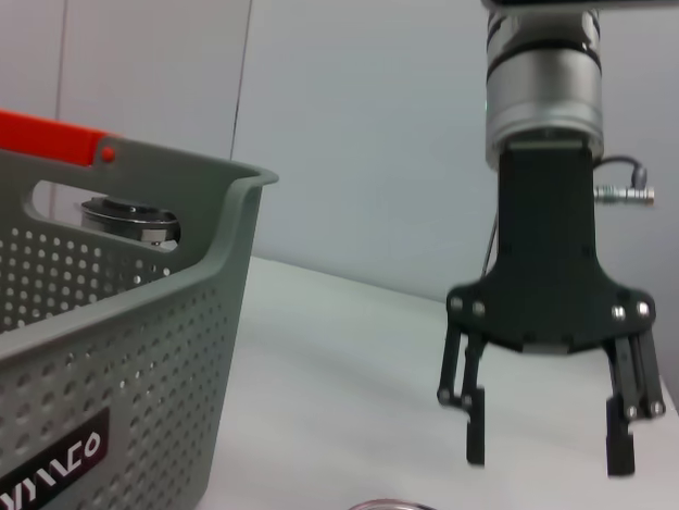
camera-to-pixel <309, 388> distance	0.549 m
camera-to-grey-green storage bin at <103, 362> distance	0.231 m
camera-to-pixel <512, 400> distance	0.601 m
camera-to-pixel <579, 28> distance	0.367 m
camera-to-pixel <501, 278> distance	0.345 m
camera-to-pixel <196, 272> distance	0.276 m
